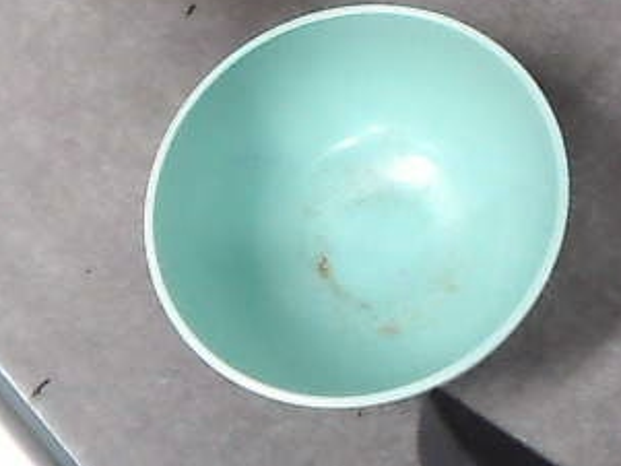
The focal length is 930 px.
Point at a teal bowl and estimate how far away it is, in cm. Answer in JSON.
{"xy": [360, 182], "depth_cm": 31.6}
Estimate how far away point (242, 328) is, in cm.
28.6
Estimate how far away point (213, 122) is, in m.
0.296
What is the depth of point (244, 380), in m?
0.262
